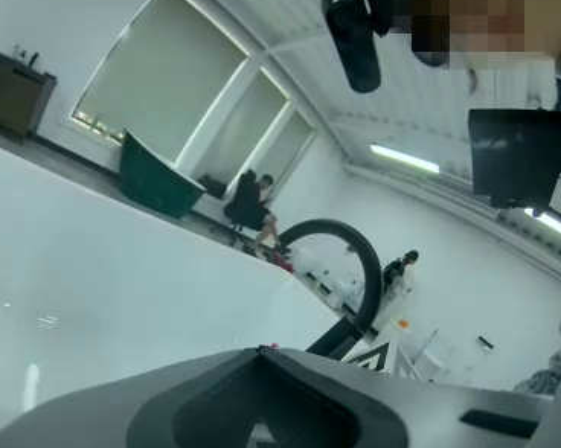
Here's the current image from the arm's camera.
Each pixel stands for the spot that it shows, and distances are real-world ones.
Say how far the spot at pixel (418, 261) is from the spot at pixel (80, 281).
4.452 m.

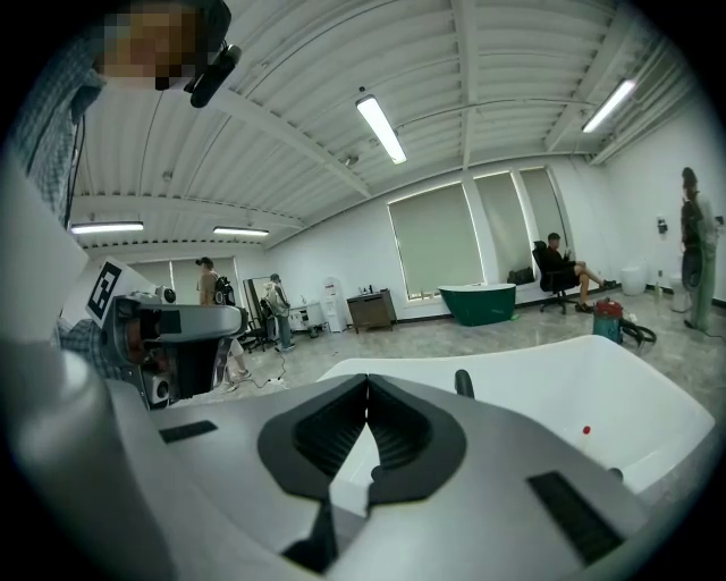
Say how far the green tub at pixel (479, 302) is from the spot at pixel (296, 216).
4.227 m.

